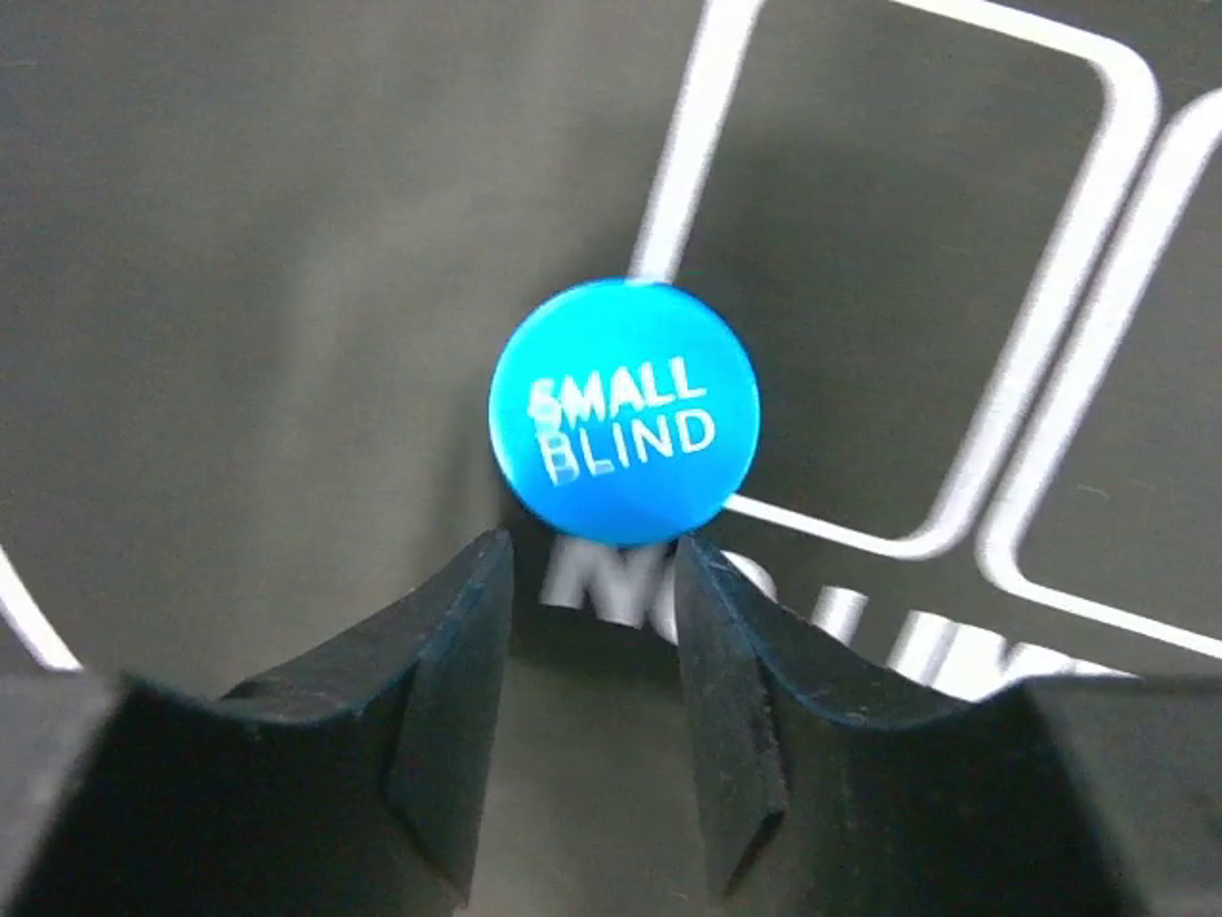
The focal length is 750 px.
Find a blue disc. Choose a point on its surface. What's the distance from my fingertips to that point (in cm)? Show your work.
Where the fingertips would meet: at (592, 550), depth ≈ 14.9 cm
Blue disc: at (625, 392), depth ≈ 12.7 cm
Ahead = object depth - fingertip depth = 12.7 - 14.9 = -2.2 cm
Right of the fingertips ≈ 0.6 cm
Down from the fingertips ≈ -2.9 cm
Total distance = √(ahead² + right² + down²) = √((-2.2)² + 0.6² + (-2.9)²) = 3.7 cm
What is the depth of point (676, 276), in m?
0.14
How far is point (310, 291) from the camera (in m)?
0.14
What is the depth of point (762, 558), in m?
0.15
